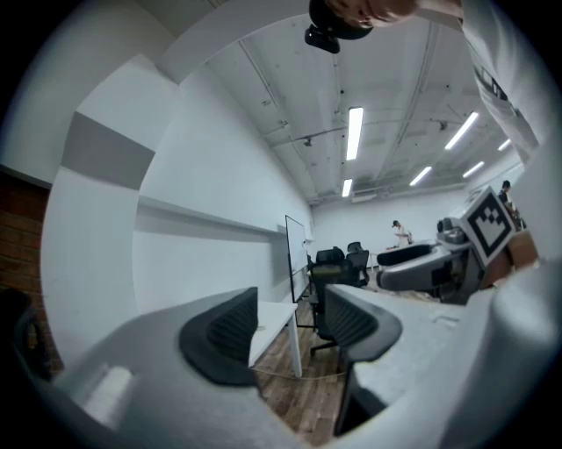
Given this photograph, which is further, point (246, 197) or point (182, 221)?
point (246, 197)

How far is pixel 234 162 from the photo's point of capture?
1.153 m

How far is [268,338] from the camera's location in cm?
50.0

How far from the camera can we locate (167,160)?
568 mm

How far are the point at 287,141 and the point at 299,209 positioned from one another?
153.8 centimetres

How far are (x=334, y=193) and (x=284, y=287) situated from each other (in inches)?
132.39

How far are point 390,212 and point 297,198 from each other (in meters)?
3.443

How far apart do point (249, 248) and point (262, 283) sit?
1.576 ft

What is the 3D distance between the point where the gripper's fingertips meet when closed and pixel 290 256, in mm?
1661

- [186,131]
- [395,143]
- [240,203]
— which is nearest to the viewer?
[186,131]

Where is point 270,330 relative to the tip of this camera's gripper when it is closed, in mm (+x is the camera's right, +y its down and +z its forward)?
(-81, 498, 471)

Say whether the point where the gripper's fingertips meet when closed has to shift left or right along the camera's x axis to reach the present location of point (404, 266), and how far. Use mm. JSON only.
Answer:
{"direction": "right", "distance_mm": 126}

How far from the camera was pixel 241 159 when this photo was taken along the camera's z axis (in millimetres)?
1264

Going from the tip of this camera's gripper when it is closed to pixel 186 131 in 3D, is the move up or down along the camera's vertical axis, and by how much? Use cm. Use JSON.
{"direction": "up", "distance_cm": 69.5}

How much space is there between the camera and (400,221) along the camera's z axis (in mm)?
3699

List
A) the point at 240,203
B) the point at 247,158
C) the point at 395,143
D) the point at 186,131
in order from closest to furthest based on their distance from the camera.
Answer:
the point at 186,131
the point at 240,203
the point at 247,158
the point at 395,143

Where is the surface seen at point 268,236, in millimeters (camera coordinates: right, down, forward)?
(-219, 166, 1823)

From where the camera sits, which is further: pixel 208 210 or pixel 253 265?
pixel 253 265

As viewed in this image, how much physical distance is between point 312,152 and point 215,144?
2006mm

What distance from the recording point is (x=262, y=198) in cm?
155.3

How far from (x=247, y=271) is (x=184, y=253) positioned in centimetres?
69.3

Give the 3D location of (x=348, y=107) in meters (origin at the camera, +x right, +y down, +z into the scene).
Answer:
(0.939, -1.722, 1.455)

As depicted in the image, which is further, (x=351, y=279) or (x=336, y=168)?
(x=336, y=168)

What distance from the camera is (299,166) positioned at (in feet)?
8.658

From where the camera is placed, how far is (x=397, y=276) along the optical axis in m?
0.111

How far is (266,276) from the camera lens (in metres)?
1.636

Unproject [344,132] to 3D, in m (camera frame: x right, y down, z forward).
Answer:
(1.086, -1.649, 1.983)
